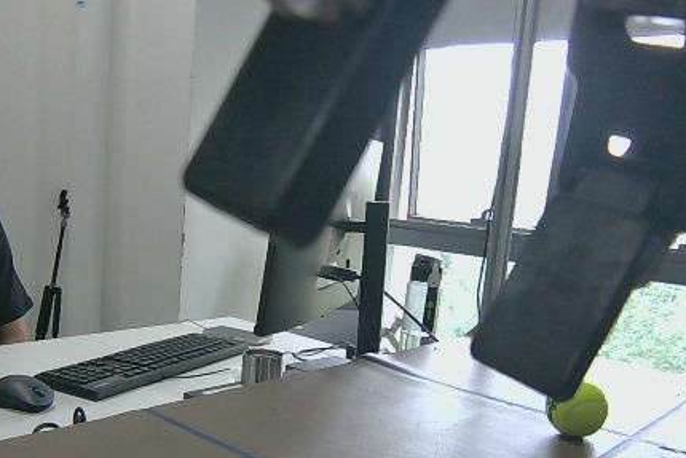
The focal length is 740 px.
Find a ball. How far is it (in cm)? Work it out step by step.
Position in the image: (576, 417)
Endpoints: (553, 424), (604, 399)
Apparent span = √((604 − 553)² + (424 − 399)²) = 57 px
True span ≈ 6.2 cm
Depth = focal length × true span ÷ apparent span = 740 × 6.2 ÷ 57 = 80.5 cm
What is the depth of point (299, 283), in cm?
117.4
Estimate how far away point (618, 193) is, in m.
0.195
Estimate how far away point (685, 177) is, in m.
0.188
